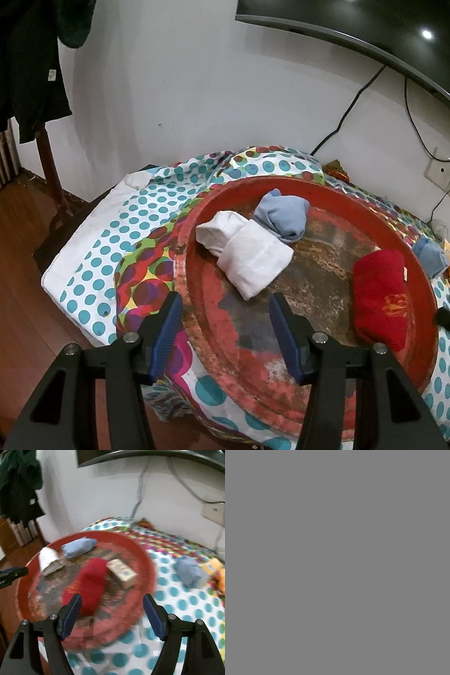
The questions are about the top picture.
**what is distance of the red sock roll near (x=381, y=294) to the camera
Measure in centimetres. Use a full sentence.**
From where the picture was taken, the red sock roll near (x=381, y=294) is about 15.6 centimetres away.

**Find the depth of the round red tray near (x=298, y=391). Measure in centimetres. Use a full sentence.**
The round red tray near (x=298, y=391) has a depth from the camera of 12.1 centimetres.

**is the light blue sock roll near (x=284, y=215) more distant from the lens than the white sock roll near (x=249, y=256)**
yes

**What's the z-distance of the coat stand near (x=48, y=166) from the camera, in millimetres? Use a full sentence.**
The distance between the lens and the coat stand near (x=48, y=166) is 625 millimetres.

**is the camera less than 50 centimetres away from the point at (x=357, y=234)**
yes

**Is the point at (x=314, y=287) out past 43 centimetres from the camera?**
no

